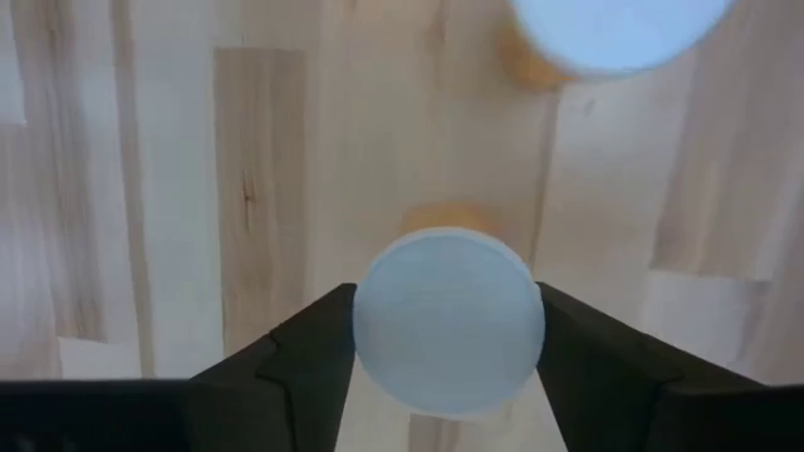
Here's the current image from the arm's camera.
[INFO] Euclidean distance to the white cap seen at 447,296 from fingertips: 1.5 centimeters.
